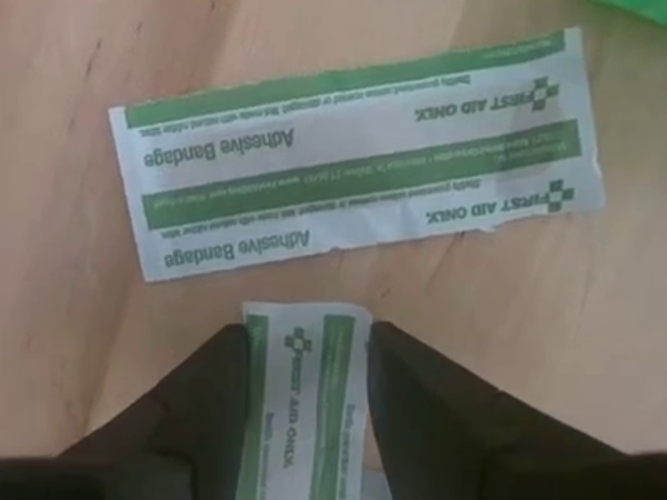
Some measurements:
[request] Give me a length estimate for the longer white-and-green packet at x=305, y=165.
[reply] Approximately 9.1 centimeters.
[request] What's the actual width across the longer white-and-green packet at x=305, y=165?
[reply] Around 3.4 centimeters across.
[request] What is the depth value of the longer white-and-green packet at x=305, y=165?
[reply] It's 10.5 centimeters away.
